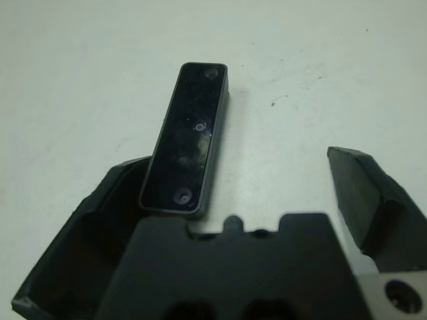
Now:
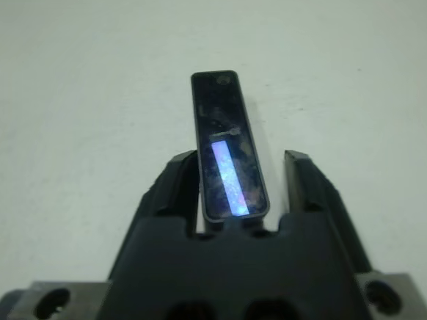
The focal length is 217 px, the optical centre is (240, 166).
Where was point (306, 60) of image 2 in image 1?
[312, 50]
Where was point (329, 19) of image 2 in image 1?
[324, 7]
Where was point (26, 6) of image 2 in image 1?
[38, 38]
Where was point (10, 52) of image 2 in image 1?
[40, 85]
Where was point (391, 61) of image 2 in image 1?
[389, 38]
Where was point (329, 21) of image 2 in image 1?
[325, 9]
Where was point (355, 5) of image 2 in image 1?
out of view
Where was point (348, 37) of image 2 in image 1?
[346, 21]
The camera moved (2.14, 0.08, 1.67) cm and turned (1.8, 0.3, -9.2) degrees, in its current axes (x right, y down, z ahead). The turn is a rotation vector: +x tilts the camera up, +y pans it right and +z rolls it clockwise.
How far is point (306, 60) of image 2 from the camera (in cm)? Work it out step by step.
Same point in image 1: (312, 50)
Lens distortion: small
With the camera's turn undone = (312, 50) rotated by (-1.8, -0.3, 9.2) degrees = (326, 71)
Disparity in x = 326 − 306 = 20 px
Pixels from centre = 326 − 240 = 86 px
Depth = (focal length × move right − pixels from centre × move ahead) ÷ disparity = (217 × 2.14 − 86 × 1.67) ÷ 20 = (464.38 − 143.62) ÷ 20 = 320.76 ÷ 20 = 16.0 cm
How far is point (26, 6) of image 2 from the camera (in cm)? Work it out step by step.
Same point in image 1: (38, 38)
Lens distortion: too large to triangulate
Depth by eye ≈ 17.4 cm
